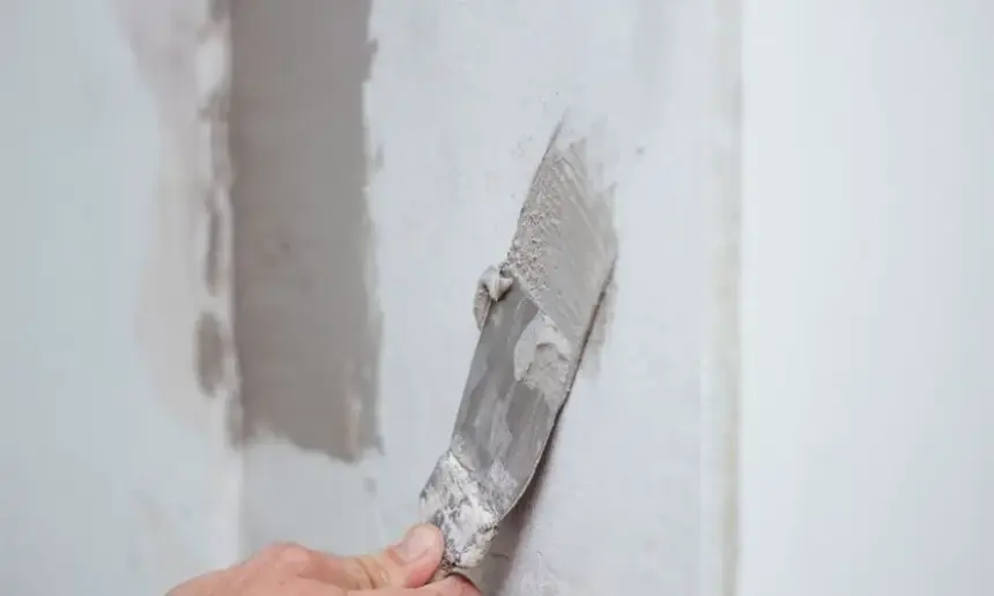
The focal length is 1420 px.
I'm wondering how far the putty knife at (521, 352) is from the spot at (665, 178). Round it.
The estimated distance from the putty knife at (521, 352) to the spot at (665, 178) is 7 cm.
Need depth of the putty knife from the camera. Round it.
The camera's distance to the putty knife comes out to 43 cm.
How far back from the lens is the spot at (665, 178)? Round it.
The camera's distance to the spot at (665, 178) comes out to 39 cm.
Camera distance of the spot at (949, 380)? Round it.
From the lens, the spot at (949, 380) is about 44 cm away.
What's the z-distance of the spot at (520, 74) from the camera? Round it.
The camera's distance to the spot at (520, 74) comes out to 45 cm.
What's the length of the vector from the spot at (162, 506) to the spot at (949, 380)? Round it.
The 3D distance between the spot at (162, 506) and the spot at (949, 380) comes to 36 cm.
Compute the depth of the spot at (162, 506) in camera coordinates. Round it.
The depth at the spot at (162, 506) is 64 cm.
